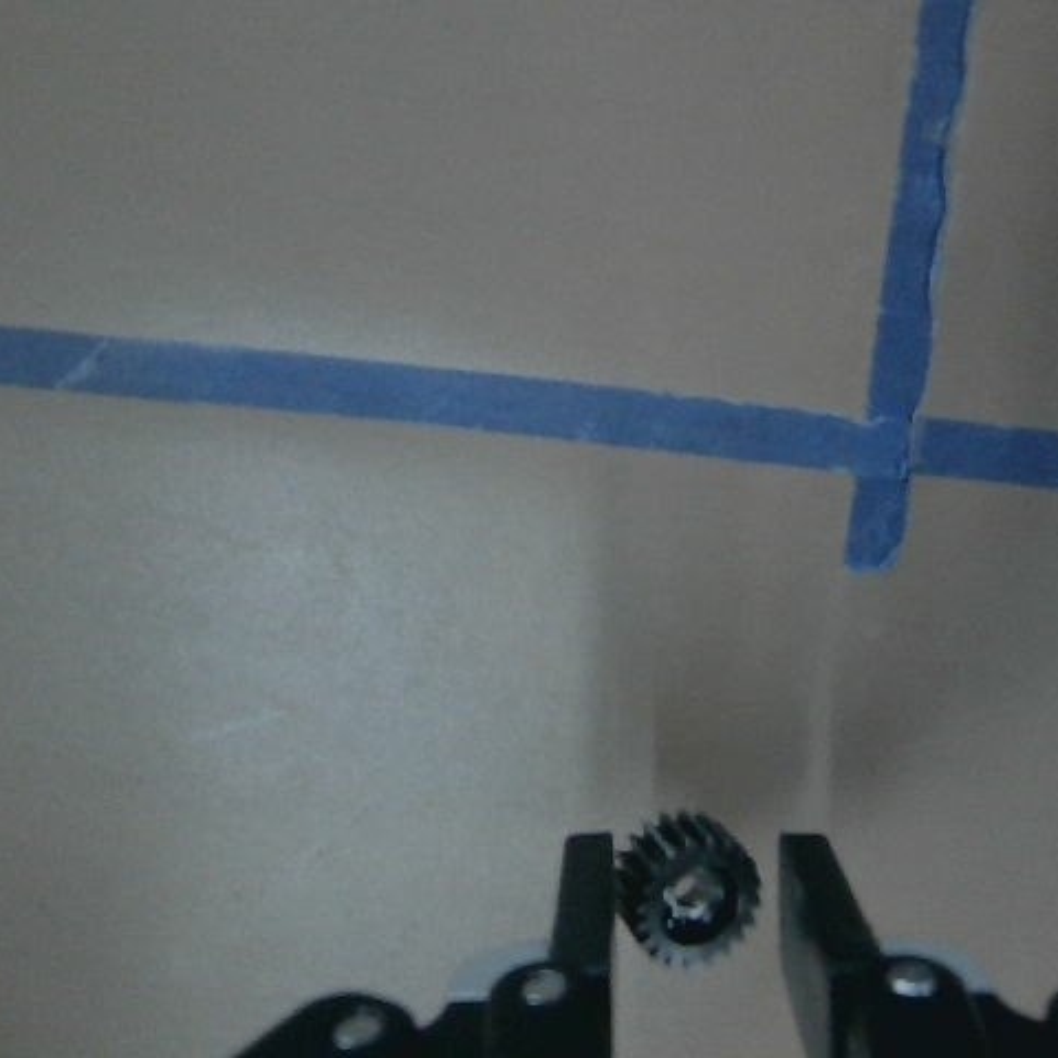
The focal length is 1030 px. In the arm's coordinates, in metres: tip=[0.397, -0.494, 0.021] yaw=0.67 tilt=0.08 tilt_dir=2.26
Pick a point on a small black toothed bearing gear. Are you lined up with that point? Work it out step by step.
Small black toothed bearing gear: at (686, 893)
Spot straight below the gripper: (692, 881)
Gap right in the image ≈ 0.000 m
Gap up in the image ≈ -0.002 m
Image right, in the arm's axes = (cos(yaw), sin(yaw)) = (cos(0.67), sin(0.67)) = (0.784, 0.621)
Image up, in the arm's axes = (-sin(yaw), cos(yaw)) = (-0.621, 0.784)
Move = gap right × image right + gap up × image up = 0.000 × (0.784, 0.621) + (-0.002) × (-0.621, 0.784) = (0.001, -0.002) m
Target = tip + move = (0.397, -0.494) + (0.001, -0.002) = (0.398, -0.496) m
Length of the move = √(0.001² + (-0.002)²) = 0.002 m
Lined up (within 0.02 m)? 0.002 < 0.02, so yes
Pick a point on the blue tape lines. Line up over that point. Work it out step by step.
Blue tape lines: at (891, 441)
Spot straight below the gripper: (692, 881)
Gap right in the image ≈ 0.037 m
Gap up in the image ≈ 0.072 m
Image right, in the arm's axes = (cos(yaw), sin(yaw)) = (cos(0.67), sin(0.67)) = (0.784, 0.621)
Image up, in the arm's axes = (-sin(yaw), cos(yaw)) = (-0.621, 0.784)
Move = gap right × image right + gap up × image up = 0.037 × (0.784, 0.621) + 0.072 × (-0.621, 0.784) = (-0.016, 0.079) m
Target = tip + move = (0.397, -0.494) + (-0.016, 0.079) = (0.381, -0.415) m
Length of the move = √((-0.016)² + 0.079²) = 0.081 m
Lined up to begin with (within 0.02 m)? 0.081 ≥ 0.02, so no
